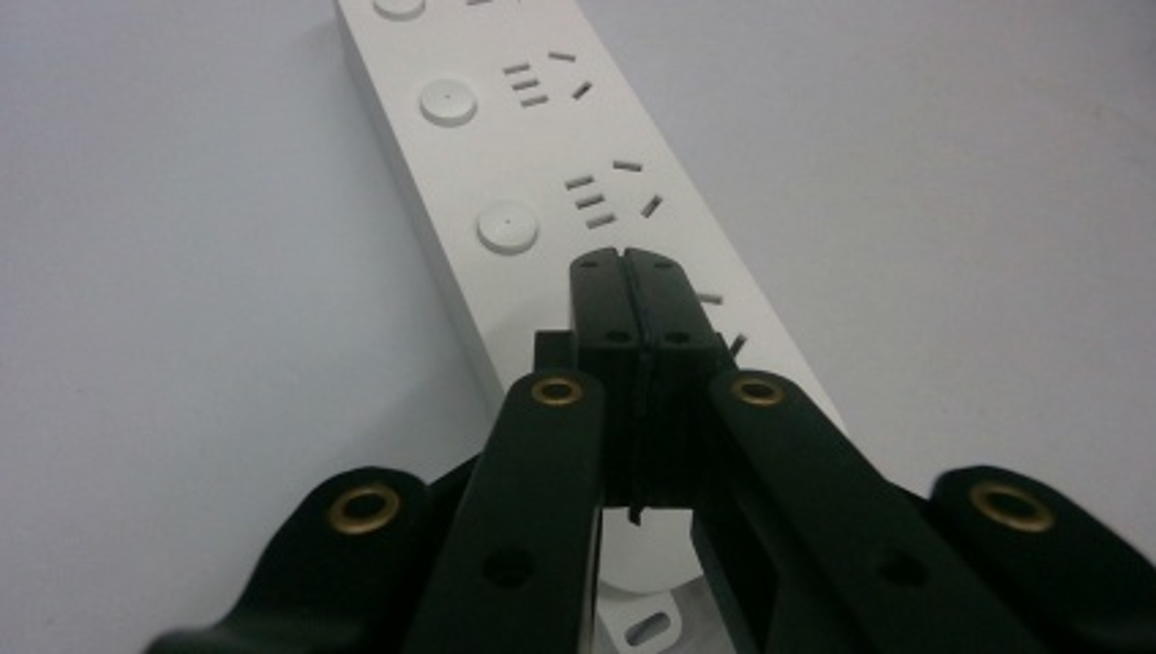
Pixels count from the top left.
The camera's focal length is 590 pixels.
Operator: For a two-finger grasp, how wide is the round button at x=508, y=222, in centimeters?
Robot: 1.4 centimeters.
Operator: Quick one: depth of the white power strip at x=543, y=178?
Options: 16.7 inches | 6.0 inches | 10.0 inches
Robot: 6.0 inches
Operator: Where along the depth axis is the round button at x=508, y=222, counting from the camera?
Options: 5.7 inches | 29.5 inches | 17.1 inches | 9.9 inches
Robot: 5.7 inches
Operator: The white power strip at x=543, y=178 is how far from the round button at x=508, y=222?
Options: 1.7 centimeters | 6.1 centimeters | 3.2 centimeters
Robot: 1.7 centimeters
